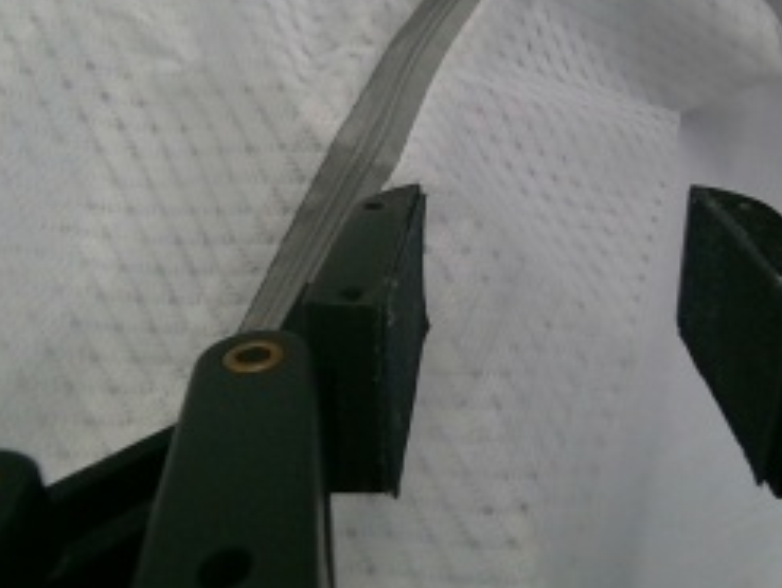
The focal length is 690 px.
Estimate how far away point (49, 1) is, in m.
0.17
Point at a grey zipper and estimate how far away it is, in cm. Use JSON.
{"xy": [357, 166], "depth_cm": 17.1}
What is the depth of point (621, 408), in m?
0.18
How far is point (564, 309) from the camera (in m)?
0.18
